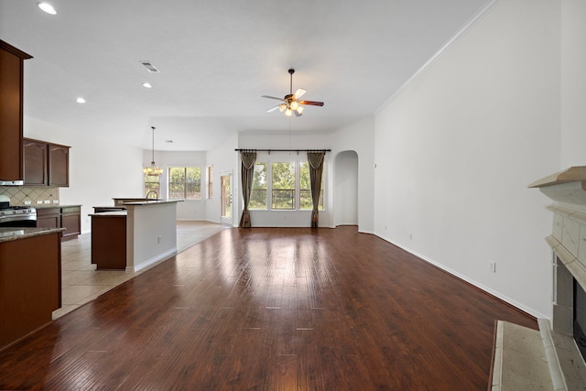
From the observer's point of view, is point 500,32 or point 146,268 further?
point 146,268

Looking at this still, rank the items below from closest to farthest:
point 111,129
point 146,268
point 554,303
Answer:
point 554,303 → point 146,268 → point 111,129

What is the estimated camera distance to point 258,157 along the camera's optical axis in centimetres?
883

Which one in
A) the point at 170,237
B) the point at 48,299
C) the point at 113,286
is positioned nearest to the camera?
the point at 48,299

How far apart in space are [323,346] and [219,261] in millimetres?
2961

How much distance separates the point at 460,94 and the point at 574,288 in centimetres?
271

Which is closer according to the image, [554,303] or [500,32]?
[554,303]

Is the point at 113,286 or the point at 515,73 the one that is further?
the point at 113,286

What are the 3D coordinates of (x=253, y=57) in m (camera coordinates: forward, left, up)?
(4.16, 0.65, 2.25)

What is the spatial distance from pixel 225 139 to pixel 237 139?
3.01 feet

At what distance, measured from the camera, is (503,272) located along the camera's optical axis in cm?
282

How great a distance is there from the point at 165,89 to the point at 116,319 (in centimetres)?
473

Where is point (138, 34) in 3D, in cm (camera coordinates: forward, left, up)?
(360, 217, 226)

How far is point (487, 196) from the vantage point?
302 cm

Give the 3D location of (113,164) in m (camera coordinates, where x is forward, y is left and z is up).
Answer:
(8.96, 6.29, 1.09)

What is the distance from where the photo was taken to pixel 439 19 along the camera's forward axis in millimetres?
3240

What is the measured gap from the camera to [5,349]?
1.97m

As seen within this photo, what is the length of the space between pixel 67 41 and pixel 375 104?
5984mm

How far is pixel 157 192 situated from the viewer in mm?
10867

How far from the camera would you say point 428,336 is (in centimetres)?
218

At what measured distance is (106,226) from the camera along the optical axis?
13.2 feet

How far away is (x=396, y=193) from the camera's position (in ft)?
18.7

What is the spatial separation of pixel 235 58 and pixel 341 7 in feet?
6.23
